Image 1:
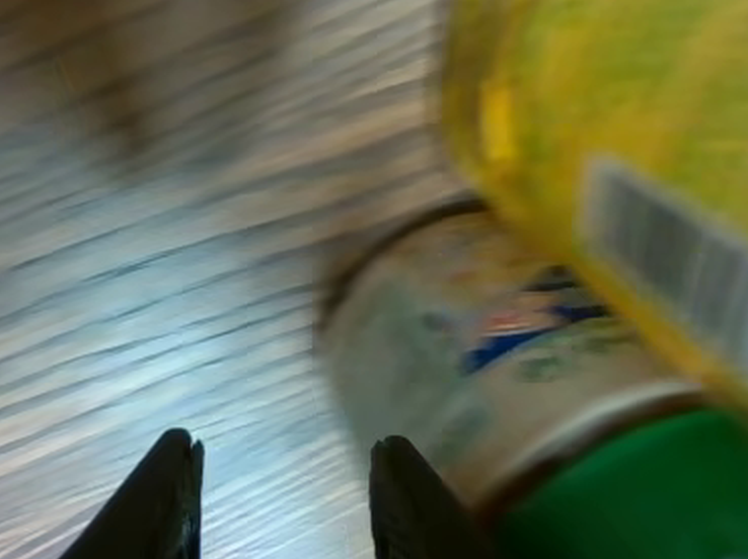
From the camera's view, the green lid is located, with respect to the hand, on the right.
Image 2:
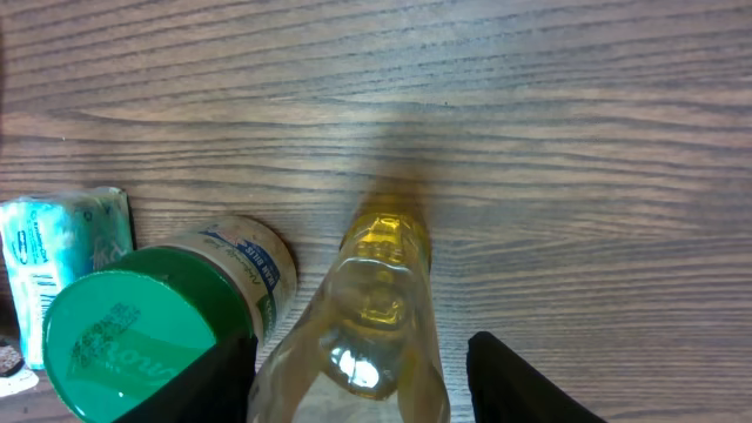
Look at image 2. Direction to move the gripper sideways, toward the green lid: left.
